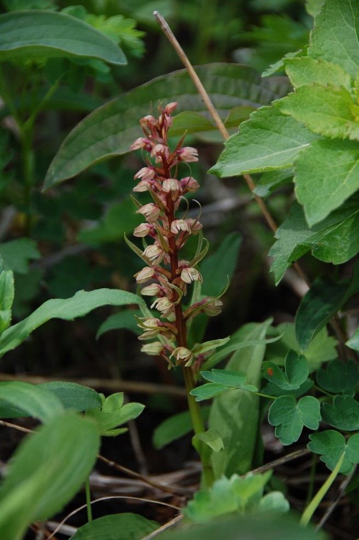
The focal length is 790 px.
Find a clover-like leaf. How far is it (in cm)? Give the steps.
Pixel: (293, 416)
Endpoints: (271, 425), (319, 404)
Size in pixels = sqrt((319 - 271)^2 + (425 - 404)^2) = 52 px
Actual size ≈ 1.7 cm
Distance from the camera = focal length * actual size / size in pixels = 790 * 1.7 / 52 = 25.8 cm
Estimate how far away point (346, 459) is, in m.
0.249
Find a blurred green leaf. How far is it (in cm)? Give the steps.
Pixel: (116, 527)
Endpoints: (75, 532), (158, 524)
Size in pixels = sqrt((158 - 75)^2 + (532 - 524)^2) = 83 px
Actual size ≈ 2.7 cm
Distance from the camera = focal length * actual size / size in pixels = 790 * 2.7 / 83 = 25.7 cm
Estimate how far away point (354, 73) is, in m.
0.267
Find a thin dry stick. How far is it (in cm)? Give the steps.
Pixel: (211, 109)
Endpoints: (155, 11), (275, 231)
Size in pixels = sqrt((275 - 155)^2 + (231 - 11)^2) = 251 px
Actual size ≈ 9.5 cm
Distance from the camera = focal length * actual size / size in pixels = 790 * 9.5 / 251 = 29.9 cm
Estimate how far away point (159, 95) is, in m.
0.311
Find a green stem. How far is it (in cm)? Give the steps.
Pixel: (320, 493)
Endpoints: (301, 524), (345, 451)
Size in pixels = sqrt((345 - 301)^2 + (524 - 451)^2) = 85 px
Actual size ≈ 2.5 cm
Distance from the camera = focal length * actual size / size in pixels = 790 * 2.5 / 85 = 23.2 cm
